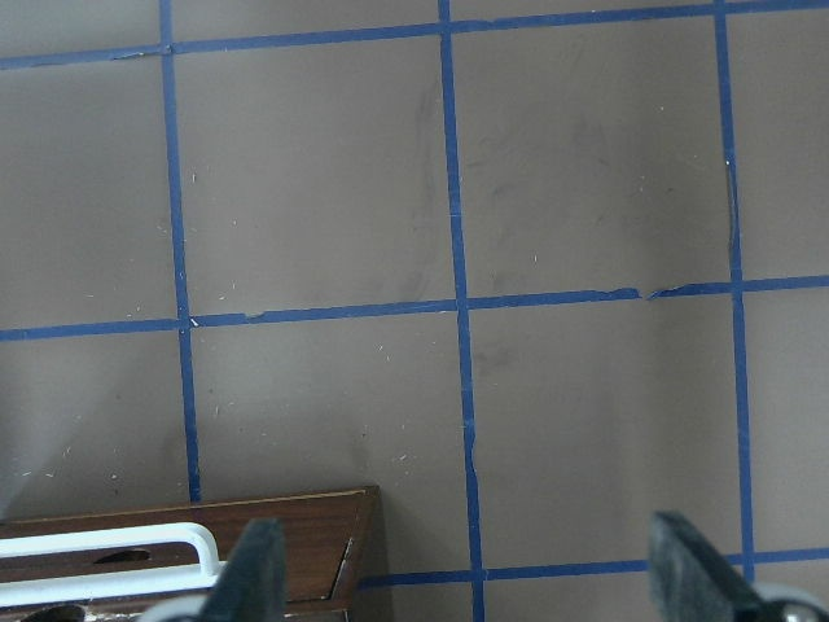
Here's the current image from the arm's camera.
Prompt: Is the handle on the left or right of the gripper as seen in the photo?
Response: Aligning the TCP with the handle requires a shift to the left.

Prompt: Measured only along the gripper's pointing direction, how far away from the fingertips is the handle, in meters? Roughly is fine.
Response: The remaining forward travel before the fingers are even with the handle is 0.20 m.

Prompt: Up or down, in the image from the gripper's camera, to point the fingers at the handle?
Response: Aiming the end effector at the handle requires, in the camera image, a move down.

